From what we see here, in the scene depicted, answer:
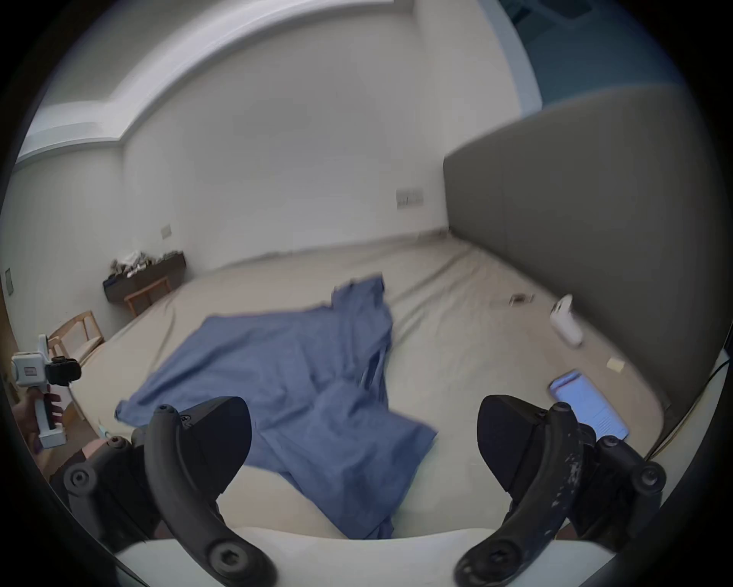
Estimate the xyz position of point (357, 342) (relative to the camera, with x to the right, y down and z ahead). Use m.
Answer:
(-0.019, 0.098, 0.435)

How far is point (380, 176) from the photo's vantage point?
4.163ft

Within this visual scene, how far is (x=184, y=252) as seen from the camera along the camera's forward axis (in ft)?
4.99

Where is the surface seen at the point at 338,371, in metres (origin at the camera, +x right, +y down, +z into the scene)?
(-0.050, 0.137, 0.366)

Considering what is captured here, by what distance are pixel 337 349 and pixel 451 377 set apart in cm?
22.4

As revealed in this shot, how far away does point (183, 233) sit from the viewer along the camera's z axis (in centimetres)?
144.4

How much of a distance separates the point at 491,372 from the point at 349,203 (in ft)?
4.32

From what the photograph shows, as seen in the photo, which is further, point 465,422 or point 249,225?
point 249,225

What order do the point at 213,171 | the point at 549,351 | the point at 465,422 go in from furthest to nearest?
1. the point at 213,171
2. the point at 549,351
3. the point at 465,422

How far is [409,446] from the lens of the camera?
0.22 meters

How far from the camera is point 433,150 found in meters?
1.17

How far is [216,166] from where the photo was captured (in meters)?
1.22

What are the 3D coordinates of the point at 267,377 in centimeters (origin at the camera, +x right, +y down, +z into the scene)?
(-18.8, 15.7, 36.2)

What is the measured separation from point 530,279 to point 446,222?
0.93 metres

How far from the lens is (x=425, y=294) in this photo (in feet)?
1.93

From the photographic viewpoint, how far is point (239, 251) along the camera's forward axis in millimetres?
1512

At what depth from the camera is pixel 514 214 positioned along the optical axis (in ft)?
1.84

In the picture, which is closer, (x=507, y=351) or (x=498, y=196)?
(x=507, y=351)

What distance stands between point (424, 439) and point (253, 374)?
0.33 metres

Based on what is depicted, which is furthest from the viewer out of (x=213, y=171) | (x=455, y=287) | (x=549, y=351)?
(x=213, y=171)

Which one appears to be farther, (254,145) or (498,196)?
(254,145)

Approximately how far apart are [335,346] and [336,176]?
1.23 meters

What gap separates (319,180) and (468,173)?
929 millimetres
